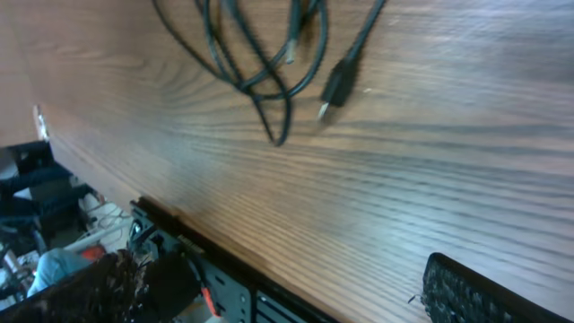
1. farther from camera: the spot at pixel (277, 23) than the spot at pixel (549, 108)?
yes
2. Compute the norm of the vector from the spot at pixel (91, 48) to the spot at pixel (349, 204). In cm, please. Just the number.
40.3
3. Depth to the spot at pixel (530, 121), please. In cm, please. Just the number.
14.2
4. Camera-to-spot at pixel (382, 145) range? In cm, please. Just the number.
19.2
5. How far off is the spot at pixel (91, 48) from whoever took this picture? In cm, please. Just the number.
39.4
